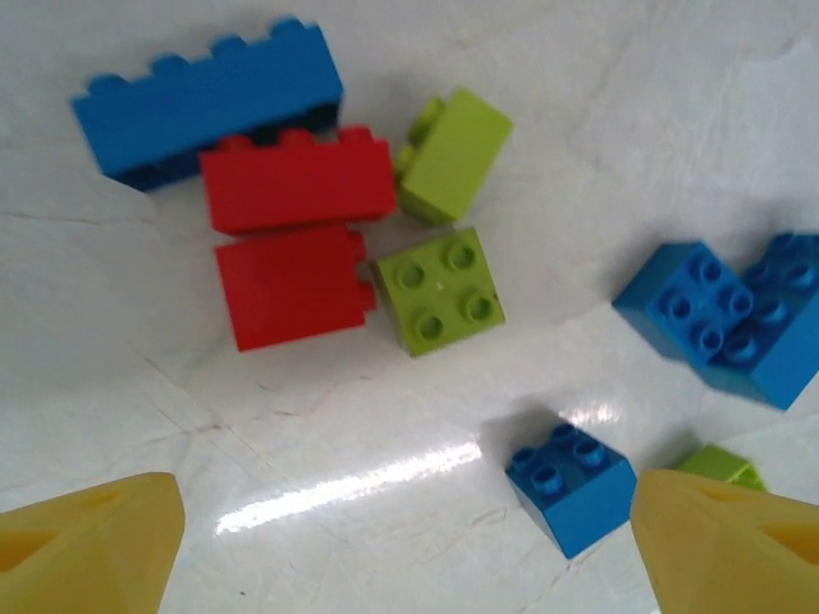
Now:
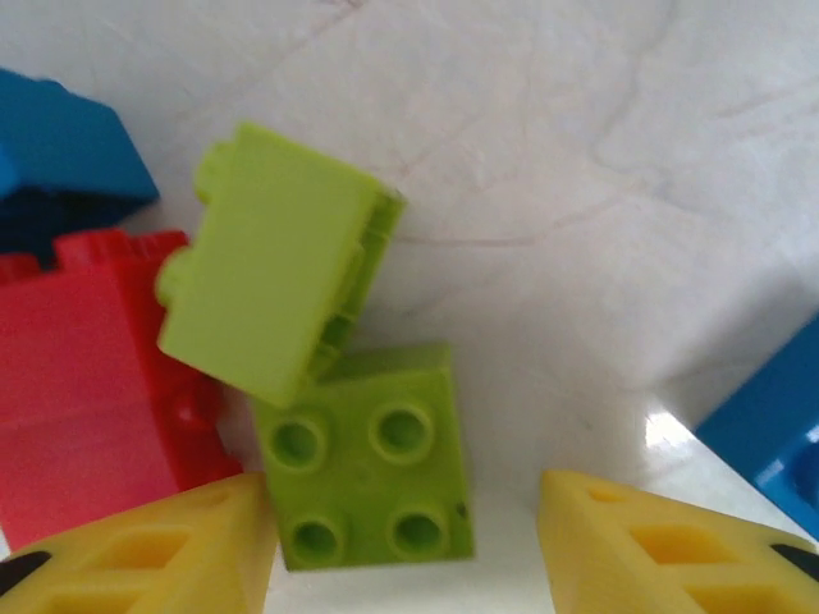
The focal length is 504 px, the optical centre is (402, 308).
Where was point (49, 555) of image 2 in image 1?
on the gripper
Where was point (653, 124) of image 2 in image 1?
[593, 132]
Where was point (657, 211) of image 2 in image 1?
[592, 173]
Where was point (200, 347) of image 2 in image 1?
[425, 186]
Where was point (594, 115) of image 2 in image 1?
[569, 123]
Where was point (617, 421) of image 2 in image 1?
[569, 278]
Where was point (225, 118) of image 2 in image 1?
[385, 88]
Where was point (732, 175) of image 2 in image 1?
[624, 161]
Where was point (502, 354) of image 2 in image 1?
[518, 238]
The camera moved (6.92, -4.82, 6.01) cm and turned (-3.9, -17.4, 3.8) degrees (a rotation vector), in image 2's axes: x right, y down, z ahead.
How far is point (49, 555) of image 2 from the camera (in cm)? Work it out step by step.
Match in image 1: it moves with the camera, so can't triangulate
Depth ≈ 6.2 cm
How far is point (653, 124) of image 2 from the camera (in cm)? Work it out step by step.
Match in image 1: (593, 132)
Lens distortion: small
With the camera's turn undone = (593, 132) rotated by (3.9, 17.4, -3.8) degrees = (791, 34)
Parallax in x = 791 - 653 = 138 px
Pixels from centre = 791 - 402 = 389 px
Depth = (focal length × move right - pixels from centre × move ahead) / parallax = (504 × 6.92 - 389 × 6.01) / 138 = (3487.68 - 2337.89) / 138 = 1149.79 / 138 = 8.3 cm
